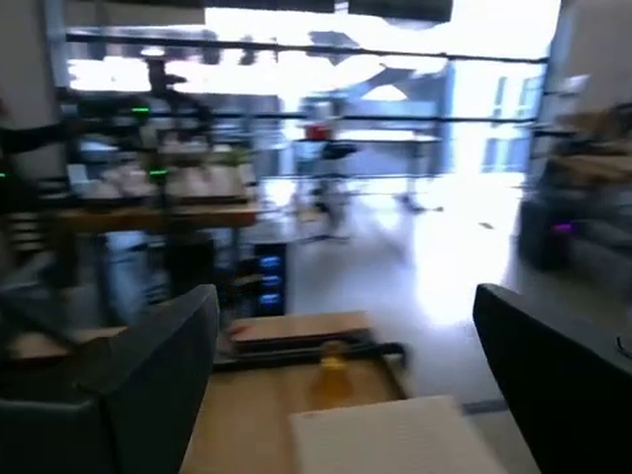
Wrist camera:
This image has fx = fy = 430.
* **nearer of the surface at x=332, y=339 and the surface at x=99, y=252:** the surface at x=332, y=339
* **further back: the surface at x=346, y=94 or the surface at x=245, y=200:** the surface at x=346, y=94
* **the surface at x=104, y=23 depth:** 3.71m
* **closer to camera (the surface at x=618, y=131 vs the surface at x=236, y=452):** the surface at x=236, y=452
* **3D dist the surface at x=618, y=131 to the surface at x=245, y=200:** 3.99m
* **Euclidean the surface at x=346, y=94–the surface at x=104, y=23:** 2.30m
